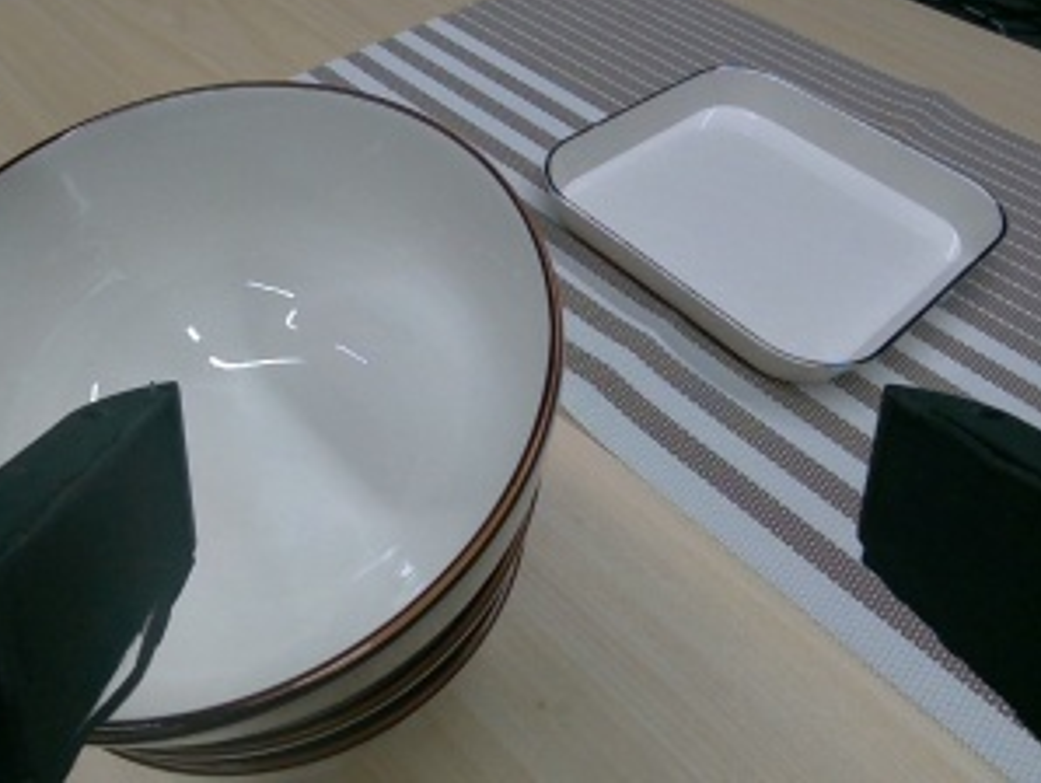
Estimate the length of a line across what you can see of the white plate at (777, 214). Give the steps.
True span ≈ 14.8 cm
Opposite edges: (640, 105), (916, 314)
Span in pixels = sqrt((916 - 640)^2 + (314 - 105)^2) = 346 px
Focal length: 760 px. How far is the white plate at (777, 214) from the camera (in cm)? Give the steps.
Depth = focal length * true span / span in pixels = 760 * 14.8 / 346 = 32.5 cm
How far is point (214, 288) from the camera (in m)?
0.166
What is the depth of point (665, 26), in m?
0.432
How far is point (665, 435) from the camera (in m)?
0.254
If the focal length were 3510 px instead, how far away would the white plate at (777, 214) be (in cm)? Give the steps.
Depth = focal length * true span / span in pixels = 3510 * 14.8 / 346 = 150.1 cm
